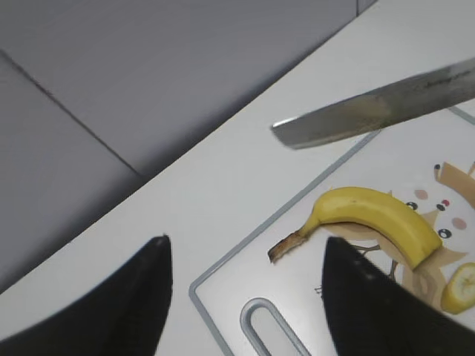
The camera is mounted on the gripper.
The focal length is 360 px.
- Q: lateral offset of the banana near (x=386, y=218) from the end effector's fingertips. Use millimeters.
- Close to 137 mm right.
- In gripper-forward terms, how far away is the banana near (x=386, y=218) from the tips in millimeters?
- Looks like 211 mm.
